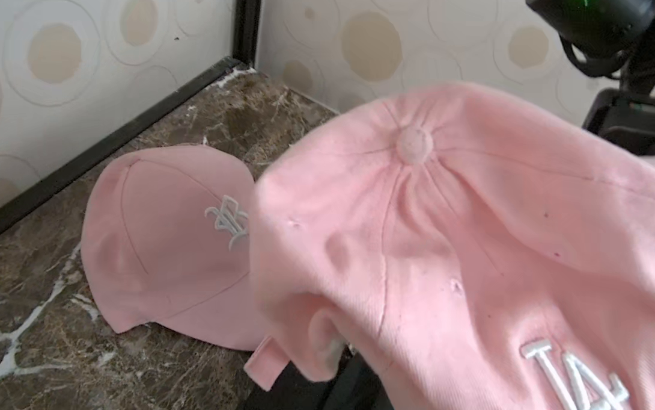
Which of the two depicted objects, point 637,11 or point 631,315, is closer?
point 631,315

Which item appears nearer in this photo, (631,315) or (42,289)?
(631,315)

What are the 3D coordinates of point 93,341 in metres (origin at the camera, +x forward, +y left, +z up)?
(0.396, 0.199, -0.114)

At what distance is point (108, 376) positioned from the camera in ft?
1.245

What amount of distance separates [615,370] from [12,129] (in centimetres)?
54.6

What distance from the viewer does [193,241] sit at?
395mm

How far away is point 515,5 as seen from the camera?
0.555 metres

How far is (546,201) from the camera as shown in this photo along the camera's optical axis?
5.15 inches

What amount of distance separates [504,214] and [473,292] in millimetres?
30

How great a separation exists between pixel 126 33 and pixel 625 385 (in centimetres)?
59.5

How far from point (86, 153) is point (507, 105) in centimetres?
54.1

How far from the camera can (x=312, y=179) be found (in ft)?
0.515

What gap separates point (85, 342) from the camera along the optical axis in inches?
15.51

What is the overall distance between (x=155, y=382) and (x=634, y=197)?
0.390 m

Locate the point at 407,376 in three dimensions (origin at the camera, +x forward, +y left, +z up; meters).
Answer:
(0.119, -0.025, -0.049)

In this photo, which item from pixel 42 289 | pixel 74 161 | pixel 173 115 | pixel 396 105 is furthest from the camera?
pixel 173 115

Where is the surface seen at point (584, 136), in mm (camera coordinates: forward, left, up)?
(127, -89, 23)

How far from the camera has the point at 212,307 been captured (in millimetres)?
411

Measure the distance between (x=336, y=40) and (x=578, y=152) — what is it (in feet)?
2.071

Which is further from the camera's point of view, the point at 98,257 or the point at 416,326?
the point at 98,257

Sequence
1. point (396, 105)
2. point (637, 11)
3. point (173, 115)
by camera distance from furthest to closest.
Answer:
point (173, 115) > point (637, 11) > point (396, 105)

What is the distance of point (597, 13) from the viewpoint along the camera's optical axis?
7.95 inches

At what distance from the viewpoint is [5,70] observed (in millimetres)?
442
